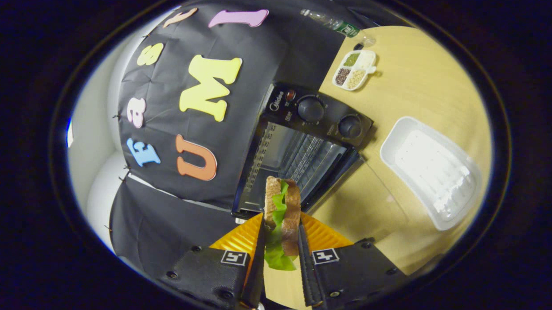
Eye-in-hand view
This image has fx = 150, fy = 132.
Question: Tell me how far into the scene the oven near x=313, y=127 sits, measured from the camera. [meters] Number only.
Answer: 0.194

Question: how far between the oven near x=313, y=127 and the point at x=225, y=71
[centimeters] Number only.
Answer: 58.7

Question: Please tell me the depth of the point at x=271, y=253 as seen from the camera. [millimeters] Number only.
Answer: 99

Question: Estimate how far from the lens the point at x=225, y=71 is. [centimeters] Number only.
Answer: 52.4

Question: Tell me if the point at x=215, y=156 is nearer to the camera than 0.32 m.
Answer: nope

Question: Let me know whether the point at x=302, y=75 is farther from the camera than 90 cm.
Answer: nope

